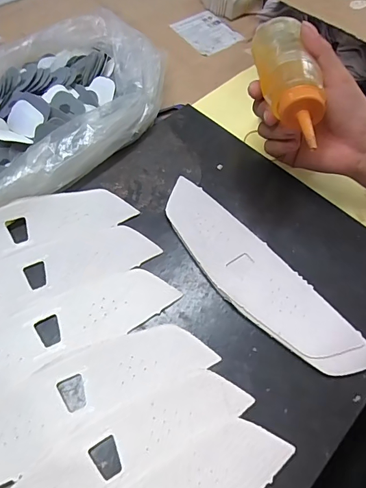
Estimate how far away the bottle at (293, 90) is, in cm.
32.7
